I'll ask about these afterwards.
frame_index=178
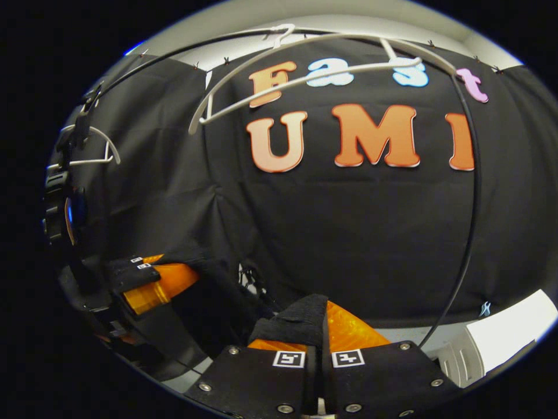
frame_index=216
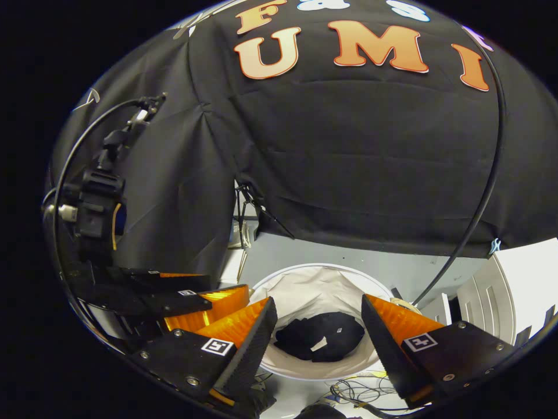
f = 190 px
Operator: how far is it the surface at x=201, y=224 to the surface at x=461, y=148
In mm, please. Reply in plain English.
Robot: Straight-line distance, the surface at x=201, y=224 to the surface at x=461, y=148: 1322 mm.
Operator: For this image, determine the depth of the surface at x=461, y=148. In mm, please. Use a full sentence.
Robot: The estimated depth of the surface at x=461, y=148 from the camera is 436 mm.
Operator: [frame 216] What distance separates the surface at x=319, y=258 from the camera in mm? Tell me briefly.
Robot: The surface at x=319, y=258 sits 1108 mm from the camera.
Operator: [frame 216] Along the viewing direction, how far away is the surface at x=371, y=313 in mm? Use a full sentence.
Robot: From where the picture was taken, the surface at x=371, y=313 is about 106 mm away.
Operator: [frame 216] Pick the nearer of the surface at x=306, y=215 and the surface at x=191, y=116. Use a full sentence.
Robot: Of the two, the surface at x=306, y=215 and the surface at x=191, y=116, the one nearest the camera is the surface at x=191, y=116.
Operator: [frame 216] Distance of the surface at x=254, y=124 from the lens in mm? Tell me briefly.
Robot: The surface at x=254, y=124 sits 802 mm from the camera.
